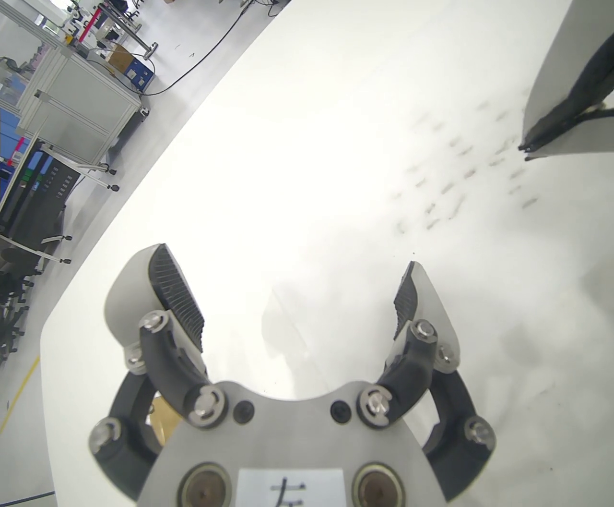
**In this picture, how far from the camera is the spot at column 204, row 310? I need it in mm.**
207mm

**what is distance of the spot at column 76, row 349 to the camera
I need it in mm.**
302mm

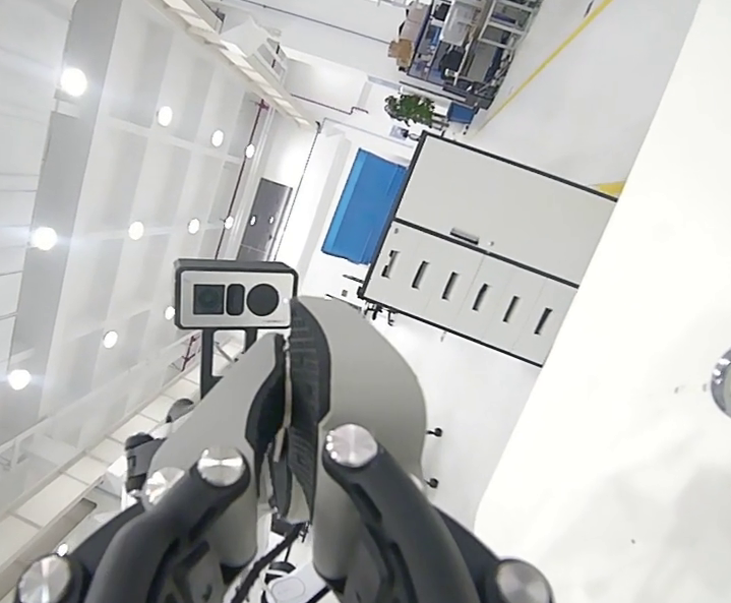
**In this picture, how far from the camera is the spot at column 252, row 171? I need it in mm.**
6324mm

**what is distance of the spot at column 717, row 332 to the camera
I need it in mm.**
326mm

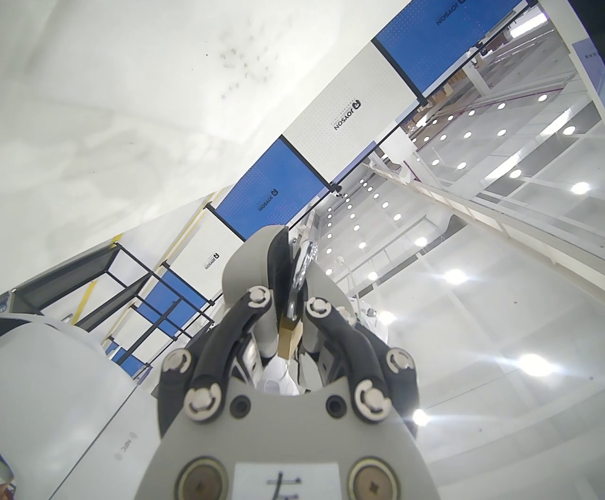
**In this picture, how far from the camera is the spot at column 261, row 80? I need it in mm.**
240mm

**what is distance of the spot at column 149, row 50 to the camera
I need it in mm.**
113mm

